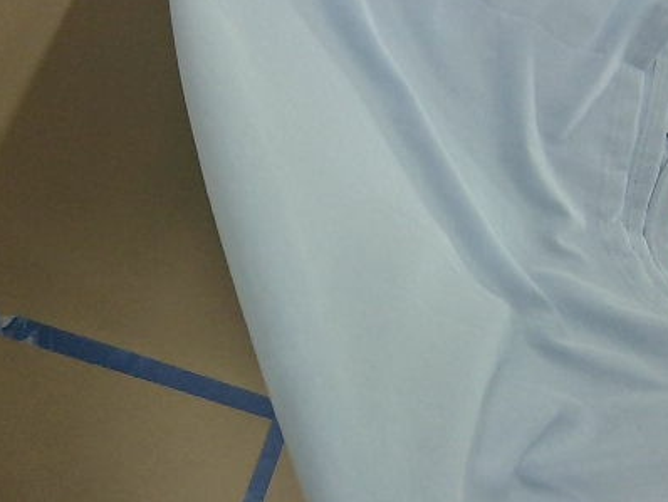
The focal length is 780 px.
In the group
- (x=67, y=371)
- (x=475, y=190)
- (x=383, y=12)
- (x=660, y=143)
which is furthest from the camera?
(x=660, y=143)

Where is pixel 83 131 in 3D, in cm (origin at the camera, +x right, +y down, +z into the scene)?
(-10.8, -5.2, 33.5)

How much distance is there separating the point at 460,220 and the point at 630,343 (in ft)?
0.401

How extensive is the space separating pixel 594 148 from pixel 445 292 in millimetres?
137

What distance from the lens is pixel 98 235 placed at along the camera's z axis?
0.339 m

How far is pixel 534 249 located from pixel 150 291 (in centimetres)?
21.8

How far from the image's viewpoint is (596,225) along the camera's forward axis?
18.17 inches

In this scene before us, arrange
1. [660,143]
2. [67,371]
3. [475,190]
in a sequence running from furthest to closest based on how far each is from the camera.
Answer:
[660,143] → [475,190] → [67,371]

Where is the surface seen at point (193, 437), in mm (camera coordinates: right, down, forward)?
(-65, 86, 358)

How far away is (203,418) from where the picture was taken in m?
0.360

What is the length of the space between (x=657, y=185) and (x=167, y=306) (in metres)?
0.310

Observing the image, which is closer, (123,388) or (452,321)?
(123,388)

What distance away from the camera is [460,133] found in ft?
1.393

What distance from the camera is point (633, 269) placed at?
46.8cm

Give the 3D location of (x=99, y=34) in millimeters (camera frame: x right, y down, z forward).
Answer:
(-102, -94, 337)

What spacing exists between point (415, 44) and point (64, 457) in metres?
0.264

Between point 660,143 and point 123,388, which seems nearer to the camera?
point 123,388

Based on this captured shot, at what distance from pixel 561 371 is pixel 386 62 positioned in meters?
0.191

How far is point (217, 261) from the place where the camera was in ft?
1.193

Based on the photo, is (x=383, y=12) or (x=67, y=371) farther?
(x=383, y=12)

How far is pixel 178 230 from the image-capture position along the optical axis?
0.355 meters

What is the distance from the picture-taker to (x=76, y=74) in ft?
1.092

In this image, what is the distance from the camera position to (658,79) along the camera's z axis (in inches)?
18.85
